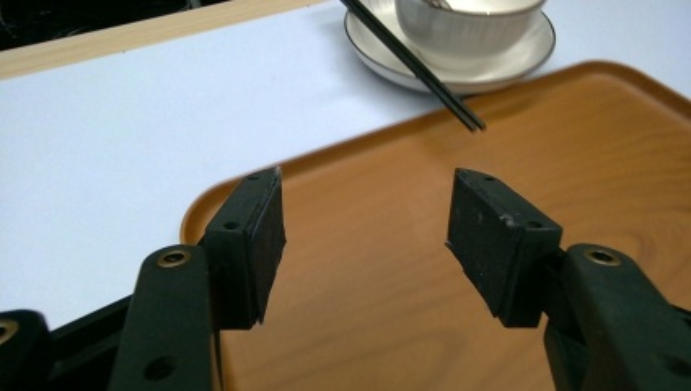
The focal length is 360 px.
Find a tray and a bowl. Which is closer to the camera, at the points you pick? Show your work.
Tray: pixel (380, 325), depth: about 18.2 cm
Bowl: pixel (462, 31), depth: about 25.0 cm
Compare the depths: 18.2 < 25.0
Answer: tray
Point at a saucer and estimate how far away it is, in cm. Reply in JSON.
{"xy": [476, 82], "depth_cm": 26.7}
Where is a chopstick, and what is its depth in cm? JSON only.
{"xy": [452, 101], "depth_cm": 24.3}
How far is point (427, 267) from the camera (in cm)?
20.1
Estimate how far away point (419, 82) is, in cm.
27.1
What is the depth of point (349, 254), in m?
0.205
